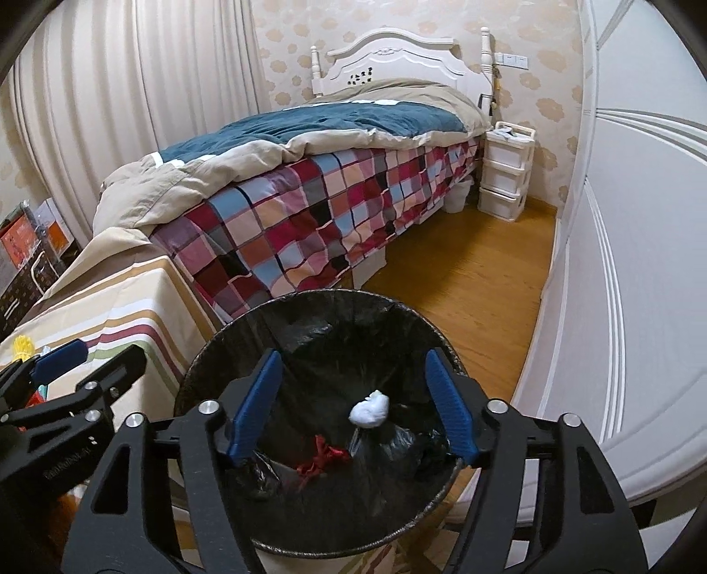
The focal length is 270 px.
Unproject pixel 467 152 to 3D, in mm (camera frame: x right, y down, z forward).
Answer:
(603, -705, 1243)

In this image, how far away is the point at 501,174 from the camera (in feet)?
4.374

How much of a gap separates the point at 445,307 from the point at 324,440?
0.847m

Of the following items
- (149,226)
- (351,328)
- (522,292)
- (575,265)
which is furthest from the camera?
(522,292)

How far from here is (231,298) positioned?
0.516m

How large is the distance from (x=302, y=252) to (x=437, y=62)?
5.691 ft

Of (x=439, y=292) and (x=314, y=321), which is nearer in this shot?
(x=314, y=321)

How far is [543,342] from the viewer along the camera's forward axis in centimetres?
62.1

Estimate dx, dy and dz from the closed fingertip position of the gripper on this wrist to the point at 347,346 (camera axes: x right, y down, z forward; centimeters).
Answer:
(-0.9, 3.5, 17.8)

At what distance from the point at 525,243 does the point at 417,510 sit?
4.972ft

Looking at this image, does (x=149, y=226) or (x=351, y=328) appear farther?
(x=149, y=226)

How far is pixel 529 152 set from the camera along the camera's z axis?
1.211 m

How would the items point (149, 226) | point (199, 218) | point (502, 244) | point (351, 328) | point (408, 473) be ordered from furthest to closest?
point (502, 244) → point (199, 218) → point (149, 226) → point (351, 328) → point (408, 473)

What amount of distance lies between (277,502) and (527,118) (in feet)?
6.716

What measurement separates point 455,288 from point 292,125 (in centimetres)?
88.4

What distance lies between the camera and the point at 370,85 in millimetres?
1548

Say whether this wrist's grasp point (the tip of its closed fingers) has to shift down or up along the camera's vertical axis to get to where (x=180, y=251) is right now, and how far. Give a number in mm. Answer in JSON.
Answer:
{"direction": "up", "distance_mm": 95}

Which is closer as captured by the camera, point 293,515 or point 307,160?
point 293,515

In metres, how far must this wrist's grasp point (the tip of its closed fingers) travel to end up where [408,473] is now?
0.181

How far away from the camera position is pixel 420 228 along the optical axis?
57.20 inches

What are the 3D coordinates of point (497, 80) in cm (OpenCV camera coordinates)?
(92.5, -132.3, 121.0)

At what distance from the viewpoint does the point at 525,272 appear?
1.127 meters

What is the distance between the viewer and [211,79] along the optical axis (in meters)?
1.457

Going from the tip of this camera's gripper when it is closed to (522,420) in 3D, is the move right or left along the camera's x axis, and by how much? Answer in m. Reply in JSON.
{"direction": "right", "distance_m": 0.050}

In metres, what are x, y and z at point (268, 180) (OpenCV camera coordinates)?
(-0.177, -0.216, 0.518)

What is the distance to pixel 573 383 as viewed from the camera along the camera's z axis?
0.284 m

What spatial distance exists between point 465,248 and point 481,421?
1.357 meters
